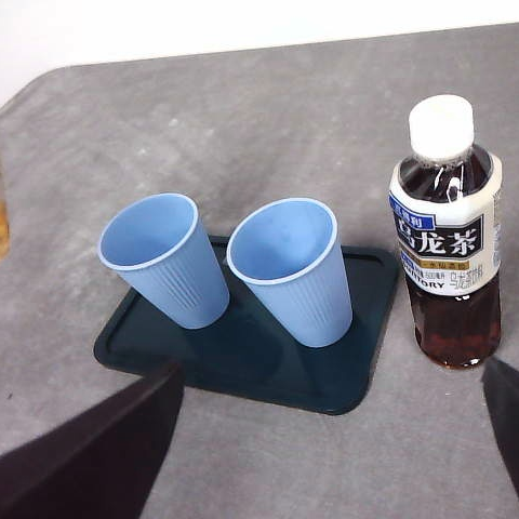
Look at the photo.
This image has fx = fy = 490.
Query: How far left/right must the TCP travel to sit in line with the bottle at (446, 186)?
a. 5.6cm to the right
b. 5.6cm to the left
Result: a
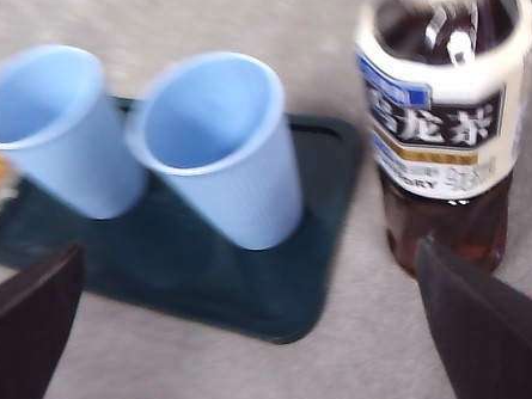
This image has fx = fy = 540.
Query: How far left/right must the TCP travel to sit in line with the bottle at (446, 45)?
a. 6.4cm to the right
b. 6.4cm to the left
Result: a
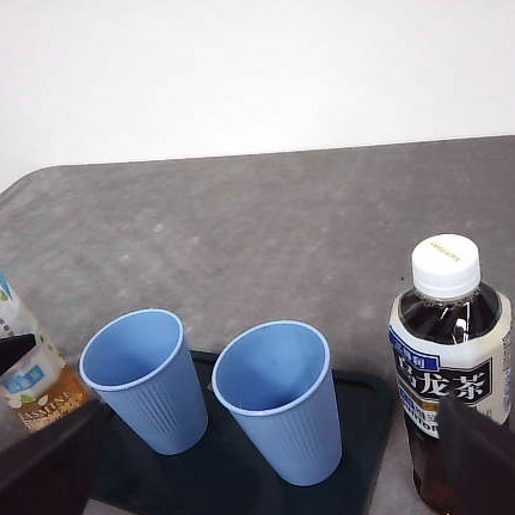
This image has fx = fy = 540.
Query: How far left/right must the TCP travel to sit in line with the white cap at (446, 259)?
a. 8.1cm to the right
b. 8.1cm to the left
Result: a
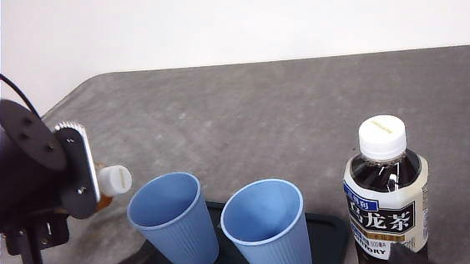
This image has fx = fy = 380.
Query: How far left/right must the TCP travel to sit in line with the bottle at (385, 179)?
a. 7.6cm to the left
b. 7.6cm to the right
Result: b
